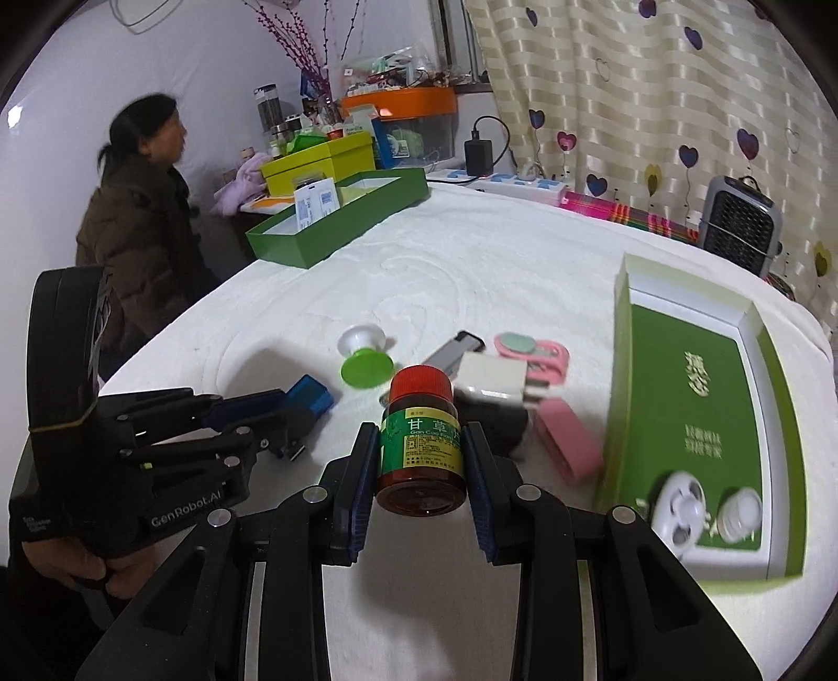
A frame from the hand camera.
(1) Using a camera-centered coordinate system with x forward, y left, z up, where is the small brown bottle, in cm?
Solution: 9.2, -0.1, -3.6
